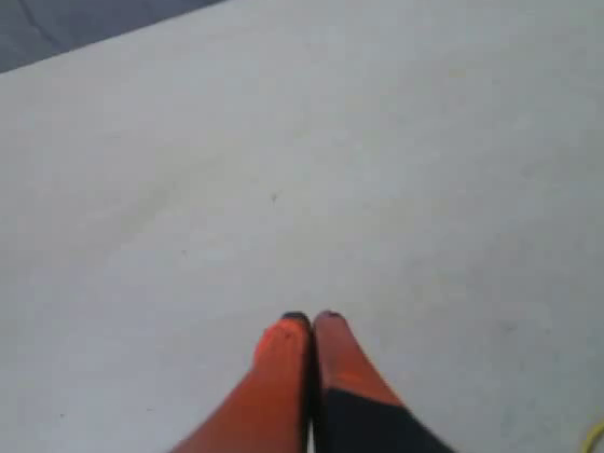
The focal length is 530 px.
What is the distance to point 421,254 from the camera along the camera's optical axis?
0.39 m

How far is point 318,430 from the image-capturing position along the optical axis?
0.10 metres

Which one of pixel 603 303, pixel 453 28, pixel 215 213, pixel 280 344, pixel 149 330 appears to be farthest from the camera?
pixel 453 28

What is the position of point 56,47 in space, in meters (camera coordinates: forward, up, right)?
(0.684, 0.229, -0.314)

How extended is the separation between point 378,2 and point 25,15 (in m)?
0.43

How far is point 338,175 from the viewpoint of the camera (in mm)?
429

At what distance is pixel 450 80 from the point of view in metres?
0.45

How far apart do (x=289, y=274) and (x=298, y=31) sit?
0.24 meters

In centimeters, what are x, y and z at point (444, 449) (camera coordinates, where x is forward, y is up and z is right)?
(7.0, -2.9, 1.9)

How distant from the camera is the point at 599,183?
39.0 centimetres

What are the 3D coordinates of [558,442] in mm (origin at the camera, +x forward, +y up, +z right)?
(329, -131, 156)

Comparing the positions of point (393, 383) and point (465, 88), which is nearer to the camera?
point (393, 383)

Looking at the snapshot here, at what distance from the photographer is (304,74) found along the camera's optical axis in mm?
477

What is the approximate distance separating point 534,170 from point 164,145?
308mm

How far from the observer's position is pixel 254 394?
0.270ft

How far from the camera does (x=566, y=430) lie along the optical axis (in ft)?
1.08

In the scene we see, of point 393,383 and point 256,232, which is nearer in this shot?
point 393,383

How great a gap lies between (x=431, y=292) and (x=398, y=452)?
0.32m

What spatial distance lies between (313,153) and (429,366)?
0.19 metres

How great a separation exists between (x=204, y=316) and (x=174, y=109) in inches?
7.85

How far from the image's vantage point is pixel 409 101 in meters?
0.45

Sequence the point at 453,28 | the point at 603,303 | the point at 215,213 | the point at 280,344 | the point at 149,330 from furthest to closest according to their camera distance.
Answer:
1. the point at 453,28
2. the point at 215,213
3. the point at 149,330
4. the point at 603,303
5. the point at 280,344

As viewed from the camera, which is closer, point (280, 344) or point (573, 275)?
point (280, 344)
